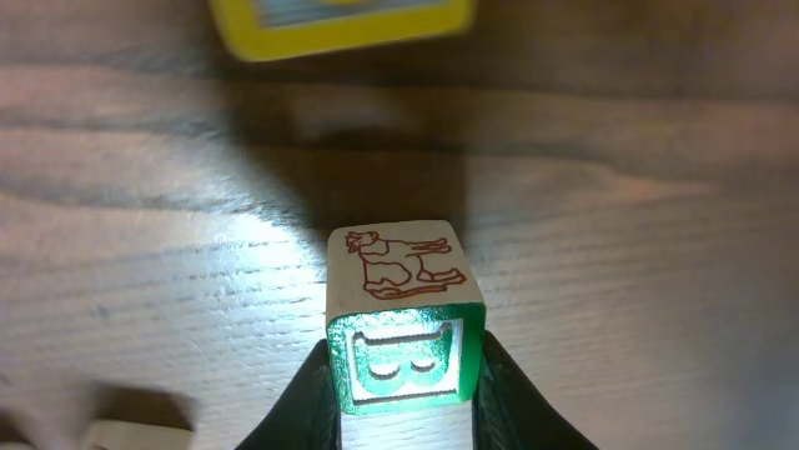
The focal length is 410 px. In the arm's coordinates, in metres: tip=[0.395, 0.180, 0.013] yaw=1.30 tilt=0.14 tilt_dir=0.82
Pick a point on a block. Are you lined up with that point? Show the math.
Block: pixel (406, 305)
Where the gripper would land: (394, 371)
Error right in the picture ≈ 0.001 m
Error up in the picture ≈ 0.025 m
Picture right, in the arm's axes = (cos(yaw), sin(yaw)) = (cos(1.30), sin(1.30)) = (0.267, 0.964)
Picture up, in the arm's axes = (-sin(yaw), cos(yaw)) = (-0.964, 0.267)
Move = error right × picture right + error up × picture up = 0.001 × (0.267, 0.964) + 0.025 × (-0.964, 0.267) = (-0.024, 0.008) m
Goal = tip + move = (0.395, 0.180) + (-0.024, 0.008) = (0.371, 0.188) m
Length of the move = √((-0.024)² + 0.008²) = 0.025 m
Lined up (within 0.02 m)? 0.025 ≥ 0.02, so no
